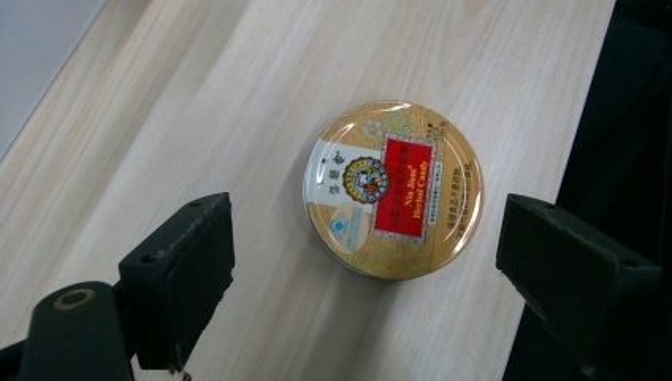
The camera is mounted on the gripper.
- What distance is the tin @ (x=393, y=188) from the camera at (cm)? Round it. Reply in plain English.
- The distance between the lens and the tin @ (x=393, y=188) is 13 cm.
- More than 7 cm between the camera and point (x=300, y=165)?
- Yes.
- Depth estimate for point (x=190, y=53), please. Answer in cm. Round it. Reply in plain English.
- Seen from the camera, point (x=190, y=53) lies at a depth of 16 cm.
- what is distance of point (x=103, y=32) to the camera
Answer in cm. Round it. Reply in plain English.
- The z-distance from the camera to point (x=103, y=32) is 16 cm.
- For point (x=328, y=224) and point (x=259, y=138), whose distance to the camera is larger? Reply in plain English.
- Measured from the camera, the farther of point (x=328, y=224) and point (x=259, y=138) is point (x=259, y=138).
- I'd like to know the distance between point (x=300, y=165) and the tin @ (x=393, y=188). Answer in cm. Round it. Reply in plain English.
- The estimated distance from the tin @ (x=393, y=188) to point (x=300, y=165) is 5 cm.
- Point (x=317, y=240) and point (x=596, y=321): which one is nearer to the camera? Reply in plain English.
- Between point (x=317, y=240) and point (x=596, y=321), the one that comes first in depth is point (x=596, y=321).
